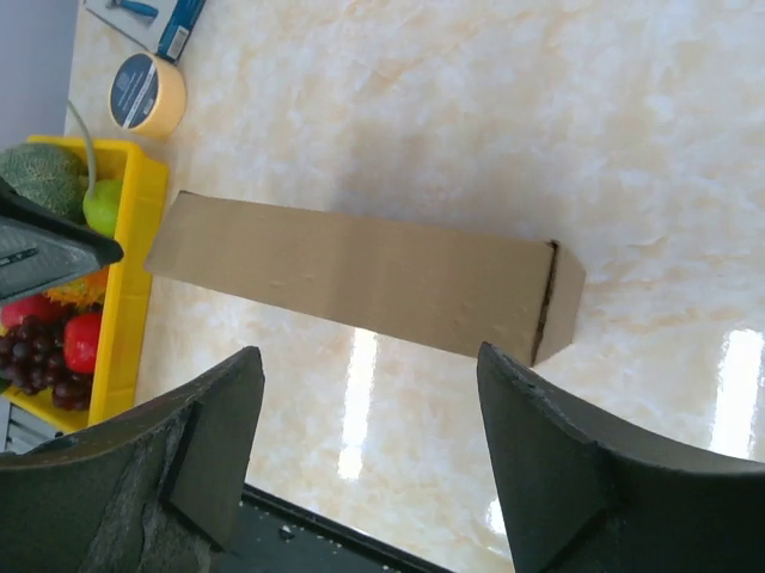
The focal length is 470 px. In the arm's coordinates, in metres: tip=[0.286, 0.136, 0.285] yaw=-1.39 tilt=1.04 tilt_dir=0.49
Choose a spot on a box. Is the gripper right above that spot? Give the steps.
Box: at (447, 289)
Going straight down, the gripper lands at: (455, 346)
Error right in the image ≈ -0.005 m
Error up in the image ≈ 0.027 m
Image right, in the arm's axes = (cos(yaw), sin(yaw)) = (cos(-1.39), sin(-1.39)) = (0.180, -0.984)
Image up, in the arm's axes = (-sin(yaw), cos(yaw)) = (0.984, 0.180)
Move = error right * image right + error up * image up = -0.005 * (0.180, -0.984) + 0.027 * (0.984, 0.180) = (0.026, 0.010) m
Target = tip + move = (0.286, 0.136) + (0.026, 0.010) = (0.312, 0.146) m
Length of the move = sqrt(0.026^2 + 0.010^2) = 0.028 m
Lined up (within 0.02 m)? 0.028 >= 0.02, so no
